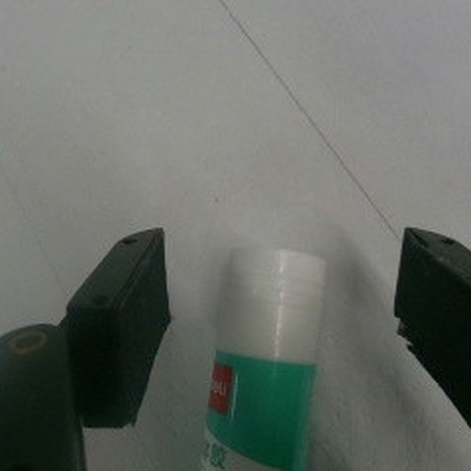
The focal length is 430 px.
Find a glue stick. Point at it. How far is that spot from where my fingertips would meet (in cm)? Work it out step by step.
Where the fingertips would meet: pixel (278, 260), depth ≈ 11.2 cm
Glue stick: pixel (271, 295), depth ≈ 9.9 cm
Ahead = object depth − fingertip depth = 9.9 − 11.2 = -1.3 cm
Right of the fingertips ≈ -0.3 cm
Down from the fingertips ≈ 0.7 cm
Total distance = √(ahead² + right² + down²) = √((-1.3)² + (-0.3)² + 0.7²) = 1.5 cm
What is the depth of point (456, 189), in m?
0.13
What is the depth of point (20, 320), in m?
0.13
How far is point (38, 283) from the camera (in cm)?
12.8
